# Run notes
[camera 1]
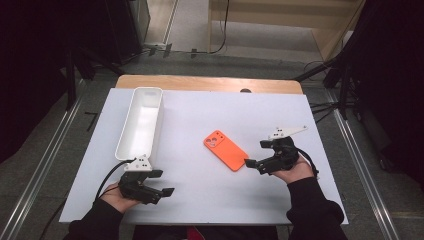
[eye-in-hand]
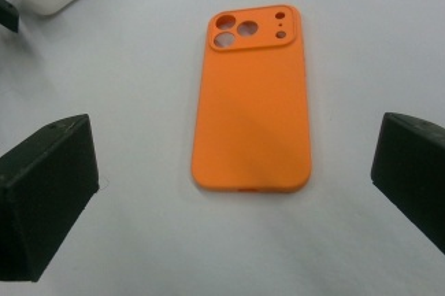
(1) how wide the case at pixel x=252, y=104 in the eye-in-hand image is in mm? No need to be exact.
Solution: 75mm
